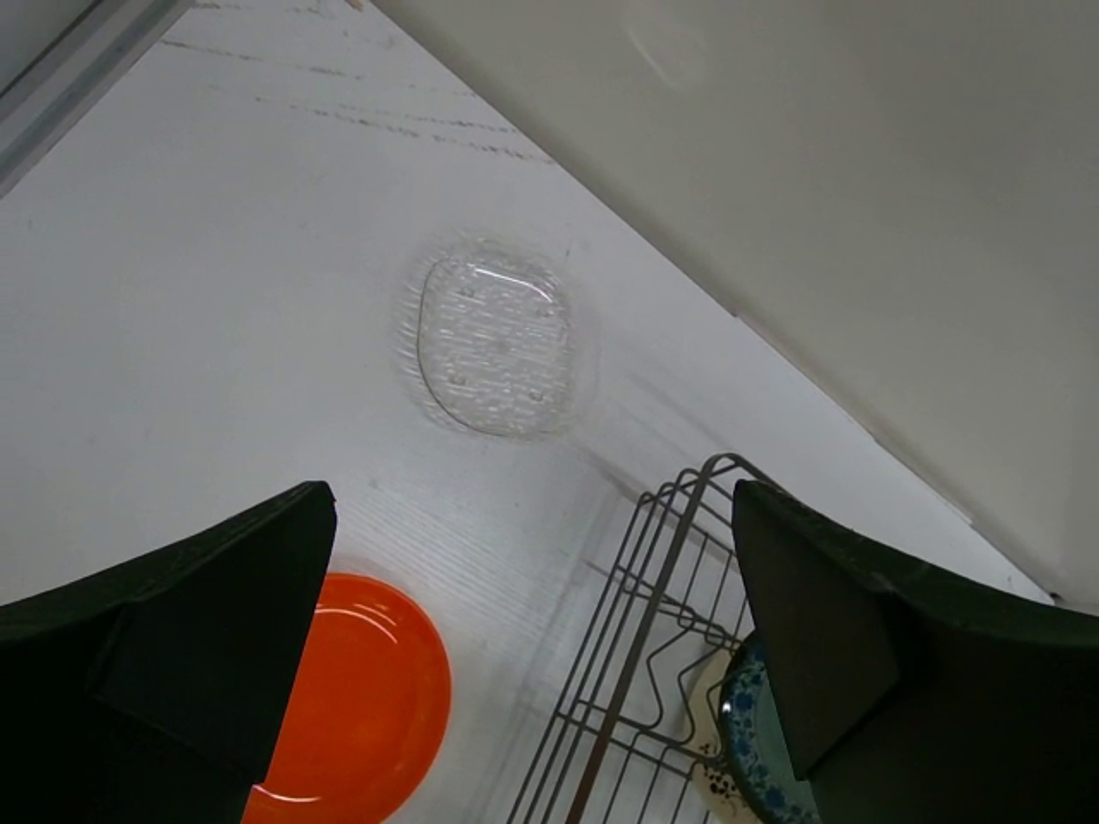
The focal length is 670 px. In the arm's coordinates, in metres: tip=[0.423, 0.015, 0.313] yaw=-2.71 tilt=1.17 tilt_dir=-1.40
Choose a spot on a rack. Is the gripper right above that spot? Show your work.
Rack: at (620, 756)
Going straight down, the gripper lands at: (284, 538)
Offset right in the image ≈ 0.247 m
Offset up in the image ≈ -0.155 m
Image right, in the arm's axes = (cos(yaw), sin(yaw)) = (cos(-2.71), sin(-2.71)) = (-0.908, -0.418)
Image up, in the arm's axes = (-sin(yaw), cos(yaw)) = (0.418, -0.908)
Move = offset right * image right + offset up * image up = 0.247 * (-0.908, -0.418) + (-0.155) * (0.418, -0.908) = (-0.289, 0.037) m
New position = tip + move = (0.423, 0.015) + (-0.289, 0.037) = (0.134, 0.052) m
Length of the move = sqrt((-0.289)^2 + 0.037^2) = 0.291 m
Lined up (within 0.02 m)? 0.291 >= 0.02, so no
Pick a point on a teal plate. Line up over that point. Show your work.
Teal plate: at (777, 797)
Going straight down, the gripper lands at: (284, 538)
Offset right in the image ≈ 0.282 m
Offset up in the image ≈ -0.158 m
Image right, in the arm's axes = (cos(yaw), sin(yaw)) = (cos(-2.71), sin(-2.71)) = (-0.908, -0.418)
Image up, in the arm's axes = (-sin(yaw), cos(yaw)) = (0.418, -0.908)
Move = offset right * image right + offset up * image up = 0.282 * (-0.908, -0.418) + (-0.158) * (0.418, -0.908) = (-0.322, 0.026) m
New position = tip + move = (0.423, 0.015) + (-0.322, 0.026) = (0.101, 0.041) m
Length of the move = sqrt((-0.322)^2 + 0.026^2) = 0.323 m
Lined up before the move (within 0.02 m)? 0.323 >= 0.02, so no
